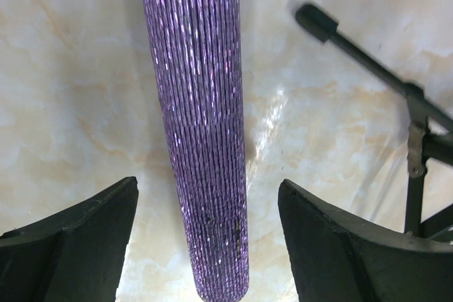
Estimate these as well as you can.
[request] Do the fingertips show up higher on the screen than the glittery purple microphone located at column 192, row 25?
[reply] No.
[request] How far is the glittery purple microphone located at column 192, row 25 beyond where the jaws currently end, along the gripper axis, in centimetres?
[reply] Still 2 centimetres.
